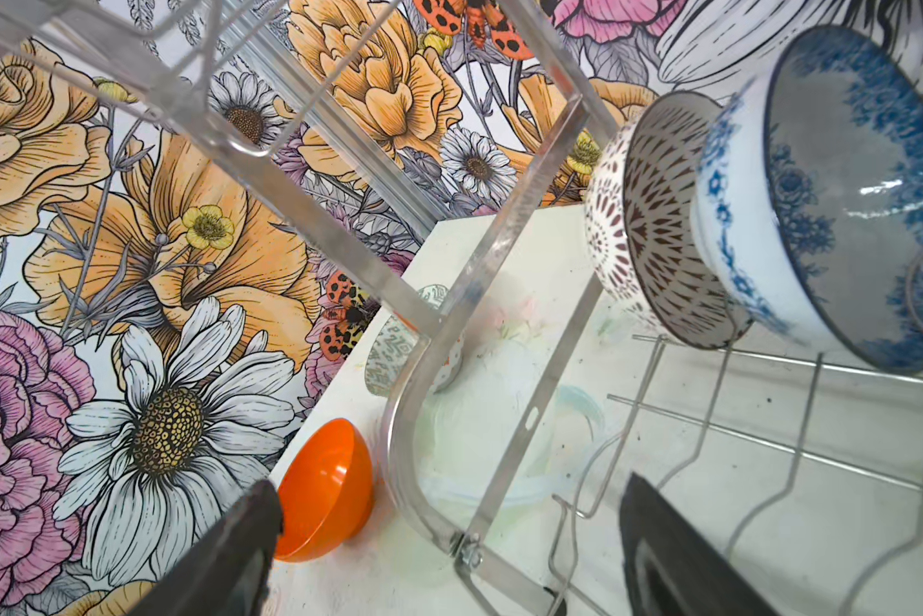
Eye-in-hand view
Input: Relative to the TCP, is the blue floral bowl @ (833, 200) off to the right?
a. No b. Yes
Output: b
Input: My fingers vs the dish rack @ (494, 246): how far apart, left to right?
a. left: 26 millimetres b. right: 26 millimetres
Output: b
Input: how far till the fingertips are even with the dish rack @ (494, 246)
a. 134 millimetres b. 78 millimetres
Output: a
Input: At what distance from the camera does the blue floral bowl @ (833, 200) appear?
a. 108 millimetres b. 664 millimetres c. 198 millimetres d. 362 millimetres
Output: c
